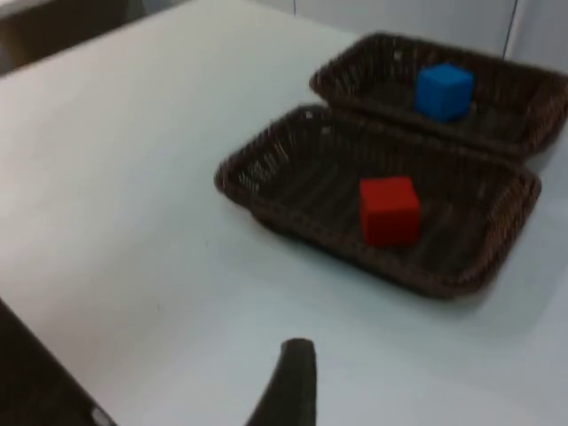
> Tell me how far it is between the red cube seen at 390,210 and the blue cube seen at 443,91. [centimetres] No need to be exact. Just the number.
23
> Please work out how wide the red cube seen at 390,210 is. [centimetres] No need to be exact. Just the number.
6
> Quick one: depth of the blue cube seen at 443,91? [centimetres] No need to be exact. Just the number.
66
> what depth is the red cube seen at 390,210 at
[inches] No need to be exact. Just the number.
20
